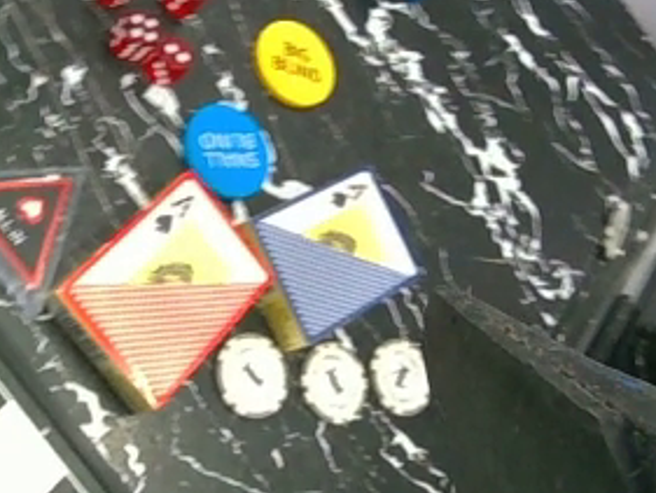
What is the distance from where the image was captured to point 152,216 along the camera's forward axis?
0.40m

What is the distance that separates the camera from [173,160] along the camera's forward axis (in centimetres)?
44.0

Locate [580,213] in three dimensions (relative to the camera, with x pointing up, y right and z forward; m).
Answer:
(0.023, 0.164, 0.641)

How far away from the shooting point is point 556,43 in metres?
0.68

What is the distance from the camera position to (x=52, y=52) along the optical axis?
410 millimetres

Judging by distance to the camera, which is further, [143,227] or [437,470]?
[437,470]

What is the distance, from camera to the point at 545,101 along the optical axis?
0.65 metres

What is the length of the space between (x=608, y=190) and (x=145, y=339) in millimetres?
401

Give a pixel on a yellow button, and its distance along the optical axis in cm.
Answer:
(295,59), 50.3 cm

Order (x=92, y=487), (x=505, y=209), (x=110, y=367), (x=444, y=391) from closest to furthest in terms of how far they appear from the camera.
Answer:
(x=444, y=391) → (x=92, y=487) → (x=110, y=367) → (x=505, y=209)

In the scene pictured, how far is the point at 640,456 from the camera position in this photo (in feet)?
0.30

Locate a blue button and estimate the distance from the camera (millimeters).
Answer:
(229,146), 457 millimeters

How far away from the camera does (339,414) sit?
1.510 feet

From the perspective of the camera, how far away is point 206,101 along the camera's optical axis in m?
0.46

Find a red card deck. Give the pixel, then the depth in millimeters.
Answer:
(164, 293), 393 millimeters

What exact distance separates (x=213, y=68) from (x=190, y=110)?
0.102 feet

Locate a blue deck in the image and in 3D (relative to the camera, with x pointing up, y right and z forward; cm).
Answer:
(337, 248), at (-0.1, 0.3, 46.5)

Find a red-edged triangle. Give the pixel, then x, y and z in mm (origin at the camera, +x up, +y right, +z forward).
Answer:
(15, 216), at (12, -131, 369)

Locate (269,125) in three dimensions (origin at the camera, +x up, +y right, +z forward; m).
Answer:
(0.064, -0.031, 0.485)

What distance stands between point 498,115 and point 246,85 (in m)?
0.20

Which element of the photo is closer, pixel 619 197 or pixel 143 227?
pixel 143 227

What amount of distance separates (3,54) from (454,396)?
320mm
